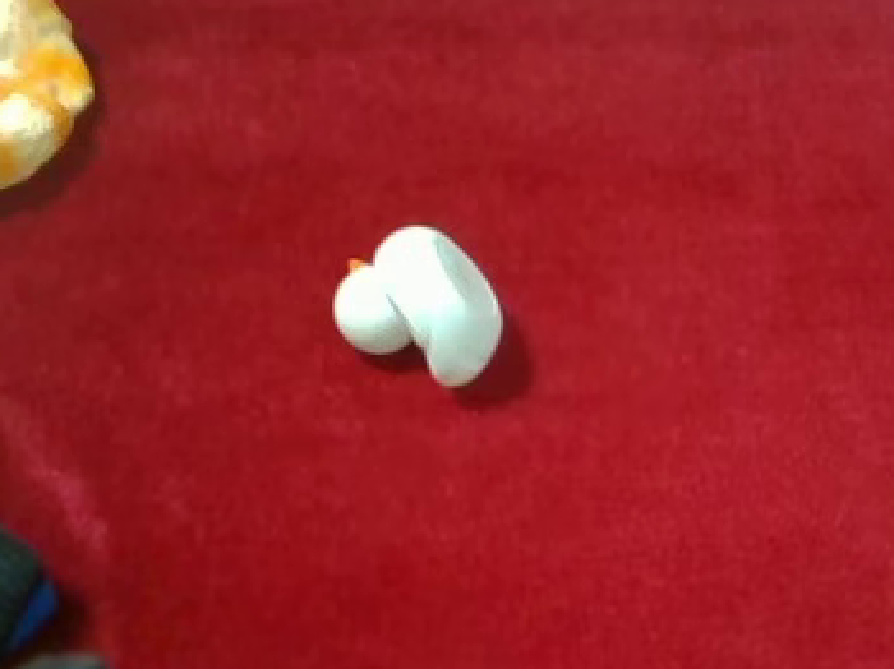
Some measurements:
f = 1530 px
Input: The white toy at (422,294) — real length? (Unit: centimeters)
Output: 5.1 centimeters
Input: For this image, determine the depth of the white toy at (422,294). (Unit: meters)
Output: 0.470 meters
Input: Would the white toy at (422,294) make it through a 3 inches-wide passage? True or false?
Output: true
